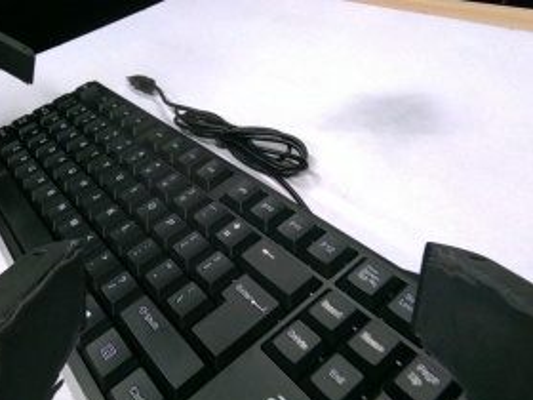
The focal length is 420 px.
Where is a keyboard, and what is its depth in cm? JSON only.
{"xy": [250, 355], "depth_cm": 15.6}
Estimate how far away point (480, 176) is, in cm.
21.9
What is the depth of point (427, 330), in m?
0.088
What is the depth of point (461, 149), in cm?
23.7
